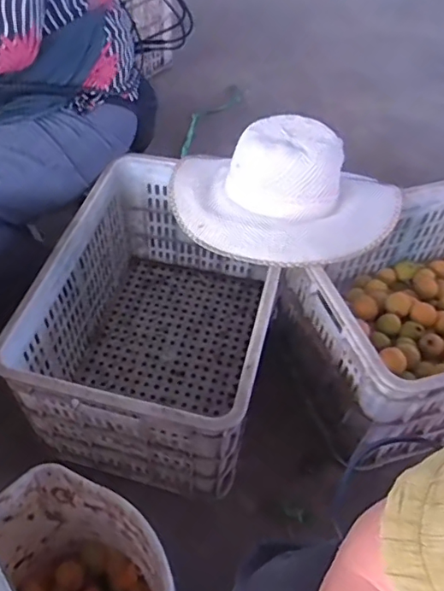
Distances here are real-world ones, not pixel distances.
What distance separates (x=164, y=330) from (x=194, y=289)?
131 millimetres

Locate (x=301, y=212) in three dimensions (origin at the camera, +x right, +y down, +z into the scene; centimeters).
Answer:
(12.2, -13.1, 86.6)

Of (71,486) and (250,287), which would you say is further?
(250,287)

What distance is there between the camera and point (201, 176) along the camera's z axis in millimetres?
964

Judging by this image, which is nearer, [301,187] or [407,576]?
[407,576]

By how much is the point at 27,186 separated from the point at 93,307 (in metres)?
0.281

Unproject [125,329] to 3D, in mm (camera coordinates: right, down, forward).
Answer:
(-204, 72, 1064)

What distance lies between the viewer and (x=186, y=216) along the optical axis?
0.905m

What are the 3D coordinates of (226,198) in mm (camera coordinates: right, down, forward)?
(3, -166, 917)

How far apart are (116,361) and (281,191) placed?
0.450 m

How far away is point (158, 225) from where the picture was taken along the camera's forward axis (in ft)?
3.700

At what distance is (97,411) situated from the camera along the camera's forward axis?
71.0 centimetres

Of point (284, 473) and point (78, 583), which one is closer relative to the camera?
point (78, 583)

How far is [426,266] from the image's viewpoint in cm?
107.5

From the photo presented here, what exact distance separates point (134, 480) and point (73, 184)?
1.736ft

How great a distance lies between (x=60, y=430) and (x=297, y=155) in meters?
0.574

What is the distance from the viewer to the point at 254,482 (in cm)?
88.0

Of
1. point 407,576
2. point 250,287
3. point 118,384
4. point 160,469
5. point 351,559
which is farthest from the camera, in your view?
point 250,287

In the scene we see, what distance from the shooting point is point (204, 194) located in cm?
93.5

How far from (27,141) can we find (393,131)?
114.5 cm

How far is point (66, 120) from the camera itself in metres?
0.880

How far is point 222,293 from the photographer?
3.762 ft

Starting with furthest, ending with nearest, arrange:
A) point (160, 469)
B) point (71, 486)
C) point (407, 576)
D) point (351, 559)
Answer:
point (160, 469)
point (71, 486)
point (351, 559)
point (407, 576)
